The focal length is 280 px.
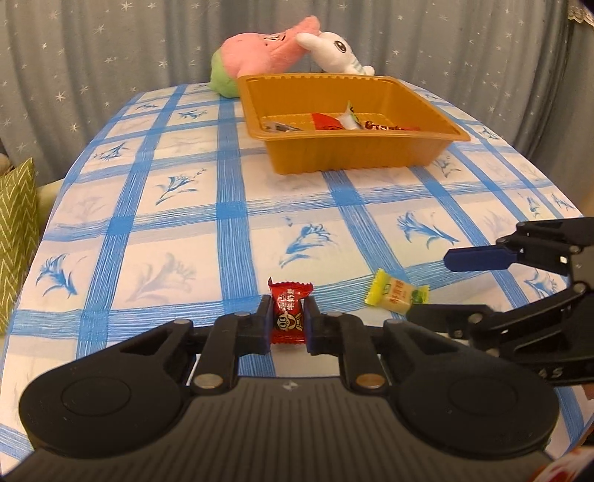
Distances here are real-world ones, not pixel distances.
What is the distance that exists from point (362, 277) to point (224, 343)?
0.148 meters

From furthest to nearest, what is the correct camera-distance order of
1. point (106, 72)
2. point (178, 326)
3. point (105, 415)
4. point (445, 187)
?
1. point (106, 72)
2. point (445, 187)
3. point (178, 326)
4. point (105, 415)

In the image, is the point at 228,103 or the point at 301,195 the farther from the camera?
the point at 228,103

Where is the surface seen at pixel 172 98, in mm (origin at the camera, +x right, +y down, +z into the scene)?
(-254, -297, 512)

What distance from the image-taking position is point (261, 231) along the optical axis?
23.6cm

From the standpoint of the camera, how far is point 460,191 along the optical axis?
295mm

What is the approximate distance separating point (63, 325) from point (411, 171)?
0.397 meters

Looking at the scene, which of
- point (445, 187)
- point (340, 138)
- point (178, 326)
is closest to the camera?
point (178, 326)

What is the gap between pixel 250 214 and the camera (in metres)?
0.252

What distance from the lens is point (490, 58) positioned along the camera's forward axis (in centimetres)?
72.3

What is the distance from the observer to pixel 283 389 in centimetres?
5.7

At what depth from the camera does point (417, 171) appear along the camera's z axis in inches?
12.59

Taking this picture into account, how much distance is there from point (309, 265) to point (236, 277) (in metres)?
0.057

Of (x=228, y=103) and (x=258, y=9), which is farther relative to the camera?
(x=258, y=9)

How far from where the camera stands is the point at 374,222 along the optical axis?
0.249 meters

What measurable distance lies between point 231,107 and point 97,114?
51.2 centimetres

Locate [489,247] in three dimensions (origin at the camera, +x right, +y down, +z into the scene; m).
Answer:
(0.142, 0.009, 0.161)

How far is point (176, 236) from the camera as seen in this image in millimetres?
229

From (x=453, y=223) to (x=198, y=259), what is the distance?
24.9 cm

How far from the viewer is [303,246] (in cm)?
22.7

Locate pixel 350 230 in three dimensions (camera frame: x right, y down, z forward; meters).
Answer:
(0.054, -0.004, 0.241)

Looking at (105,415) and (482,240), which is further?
(482,240)

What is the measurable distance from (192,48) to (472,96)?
3.533 ft
